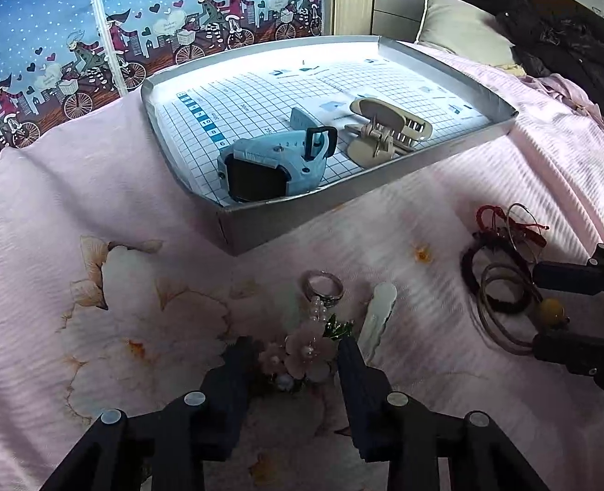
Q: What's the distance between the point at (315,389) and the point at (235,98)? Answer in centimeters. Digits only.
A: 25.7
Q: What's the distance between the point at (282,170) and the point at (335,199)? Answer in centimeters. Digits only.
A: 3.9
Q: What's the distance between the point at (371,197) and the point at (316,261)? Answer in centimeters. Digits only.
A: 6.1
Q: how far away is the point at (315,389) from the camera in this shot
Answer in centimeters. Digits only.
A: 10.9
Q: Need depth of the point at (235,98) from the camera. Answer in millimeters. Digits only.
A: 247
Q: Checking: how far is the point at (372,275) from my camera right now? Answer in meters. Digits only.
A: 0.149
